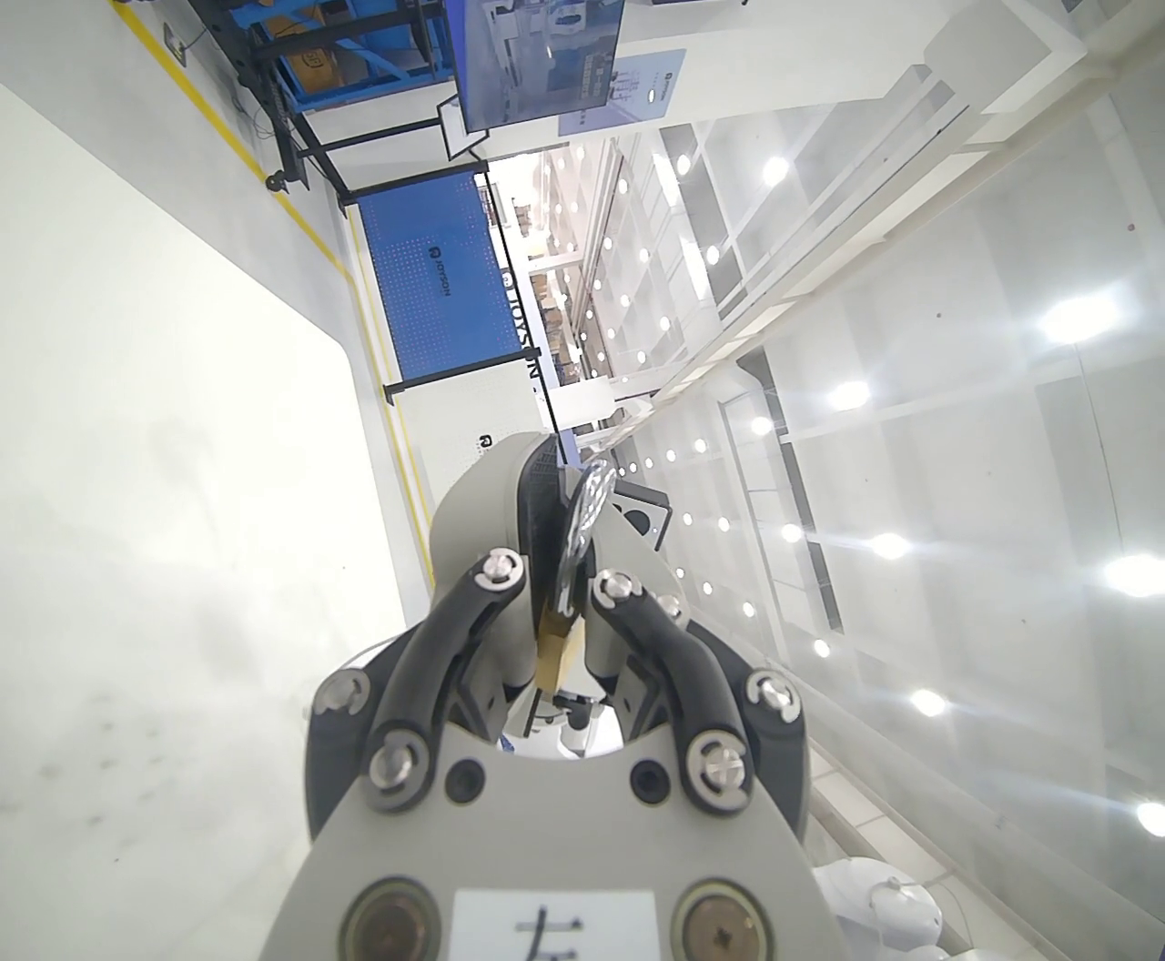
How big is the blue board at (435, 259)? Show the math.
Actual size ≈ 128.0 cm
Endpoints: (417, 184), (462, 365)
Size in the image = sqrt((462 - 417)^2 + (365 - 184)^2) = 187 px
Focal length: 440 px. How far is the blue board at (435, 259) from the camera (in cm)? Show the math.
Distance = focal length * actual size / size in the image = 440 * 128.0 / 187 = 301.2 cm
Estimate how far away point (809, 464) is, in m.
6.372
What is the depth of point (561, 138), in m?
2.996
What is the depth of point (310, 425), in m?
0.484
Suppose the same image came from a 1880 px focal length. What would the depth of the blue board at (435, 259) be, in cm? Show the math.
Distance = focal length * actual size / size in the image = 1880 * 128.0 / 187 = 1286.8 cm
